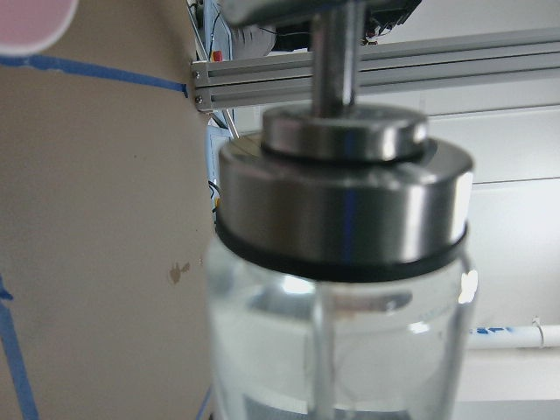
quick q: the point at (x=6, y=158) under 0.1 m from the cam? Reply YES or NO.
NO.
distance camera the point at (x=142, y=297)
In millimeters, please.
About 380 mm.
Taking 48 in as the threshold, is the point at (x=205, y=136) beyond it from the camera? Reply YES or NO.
NO.
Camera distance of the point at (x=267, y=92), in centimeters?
About 54.3 cm.
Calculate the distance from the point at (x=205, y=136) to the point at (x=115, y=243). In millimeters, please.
About 295 mm.
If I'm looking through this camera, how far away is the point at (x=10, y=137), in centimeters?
About 23.6 cm.
